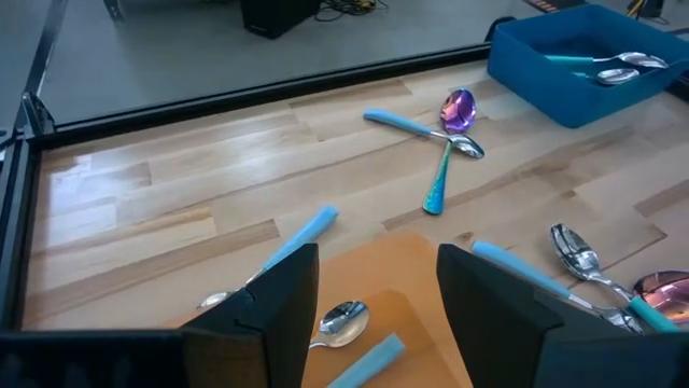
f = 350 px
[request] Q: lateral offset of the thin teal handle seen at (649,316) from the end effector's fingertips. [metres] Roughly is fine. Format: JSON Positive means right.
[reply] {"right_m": 0.24}
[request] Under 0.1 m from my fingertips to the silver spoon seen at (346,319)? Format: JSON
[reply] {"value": false}
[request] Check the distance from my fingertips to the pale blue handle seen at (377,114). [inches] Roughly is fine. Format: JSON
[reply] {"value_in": 14}
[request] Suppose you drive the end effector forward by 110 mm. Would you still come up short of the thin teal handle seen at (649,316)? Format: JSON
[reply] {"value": true}
